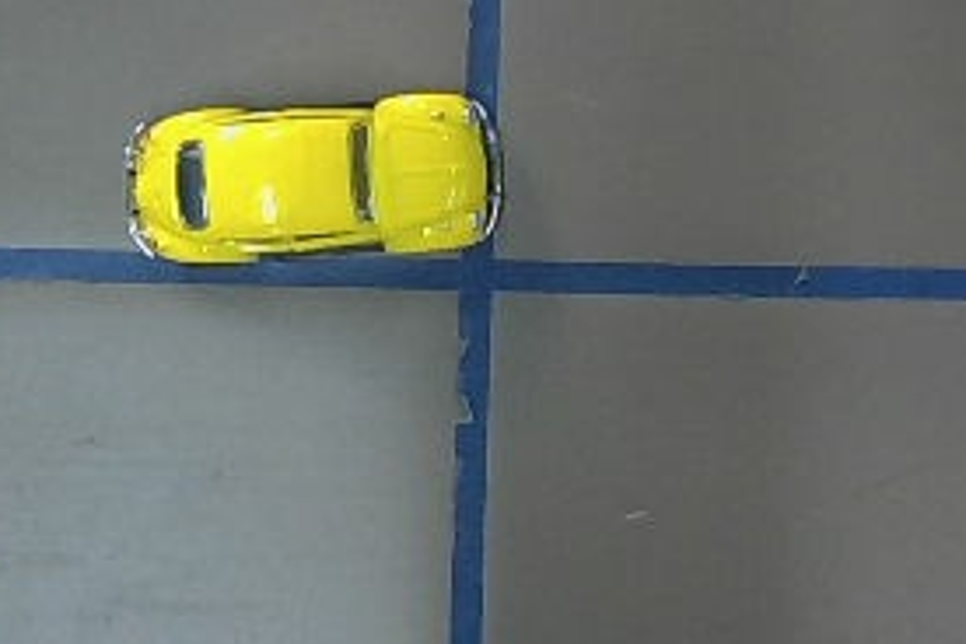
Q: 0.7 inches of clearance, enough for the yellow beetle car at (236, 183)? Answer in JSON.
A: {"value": false}
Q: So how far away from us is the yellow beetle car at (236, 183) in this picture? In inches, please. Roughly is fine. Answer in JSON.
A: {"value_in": 18}
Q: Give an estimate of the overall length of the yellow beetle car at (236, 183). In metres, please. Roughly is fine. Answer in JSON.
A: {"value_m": 0.11}
